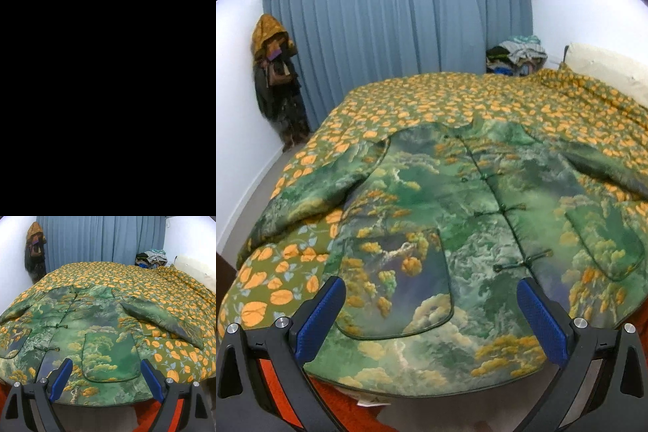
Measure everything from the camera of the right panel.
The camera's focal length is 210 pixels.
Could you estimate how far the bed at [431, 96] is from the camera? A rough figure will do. 0.93m.
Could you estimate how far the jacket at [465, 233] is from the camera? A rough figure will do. 0.28m.
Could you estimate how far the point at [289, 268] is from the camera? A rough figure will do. 0.29m.
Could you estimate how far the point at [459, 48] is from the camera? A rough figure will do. 1.77m.
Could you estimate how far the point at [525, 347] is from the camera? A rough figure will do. 0.16m.
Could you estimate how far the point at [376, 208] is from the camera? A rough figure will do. 0.34m.
